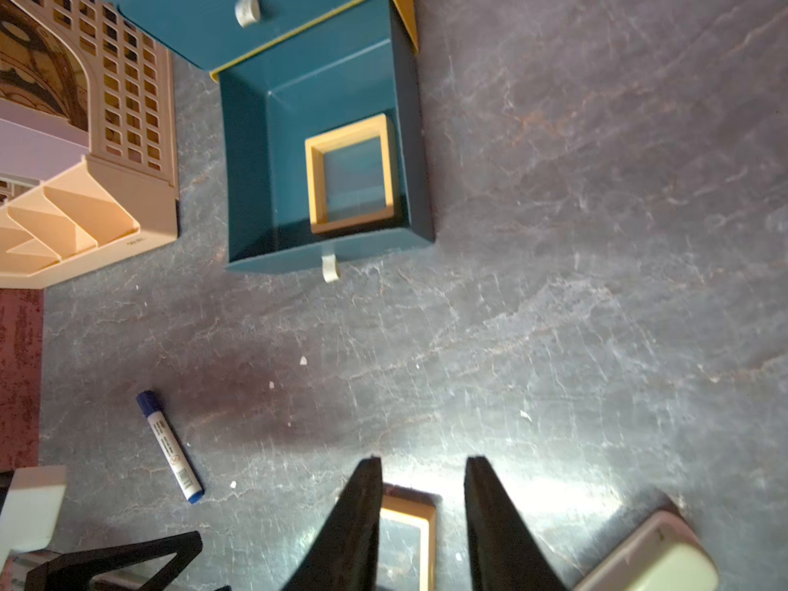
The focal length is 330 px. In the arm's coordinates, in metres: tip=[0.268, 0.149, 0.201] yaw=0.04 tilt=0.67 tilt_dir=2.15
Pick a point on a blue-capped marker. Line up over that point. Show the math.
Blue-capped marker: pixel (170, 446)
Going straight down, the gripper lands at: (506, 378)
Offset right in the image ~ -0.382 m
Offset up in the image ~ -0.096 m
Image right, in the arm's axes = (cos(yaw), sin(yaw)) = (cos(0.04), sin(0.04)) = (0.999, 0.040)
Image up, in the arm's axes = (-sin(yaw), cos(yaw)) = (-0.040, 0.999)
Move = offset right * image right + offset up * image up = -0.382 * (0.999, 0.040) + (-0.096) * (-0.040, 0.999) = (-0.378, -0.111) m
Goal = tip + move = (0.268, 0.149) + (-0.378, -0.111) = (-0.110, 0.038) m
Distance to move = sqrt((-0.378)**2 + (-0.111)**2) = 0.394 m
Already lined up (within 0.02 m)? 0.394 >= 0.02, so no
